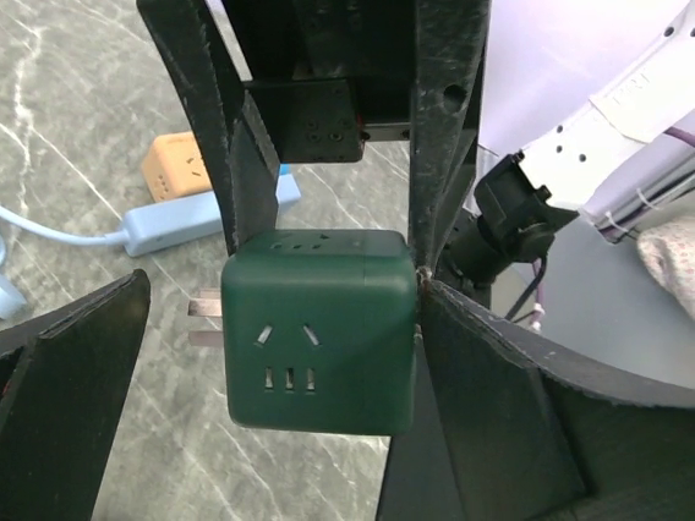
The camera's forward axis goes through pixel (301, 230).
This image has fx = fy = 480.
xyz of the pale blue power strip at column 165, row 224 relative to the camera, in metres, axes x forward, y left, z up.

0.384, 0.109, 0.005

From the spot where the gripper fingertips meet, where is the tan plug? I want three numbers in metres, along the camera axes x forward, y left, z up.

0.254, 0.101, 0.069

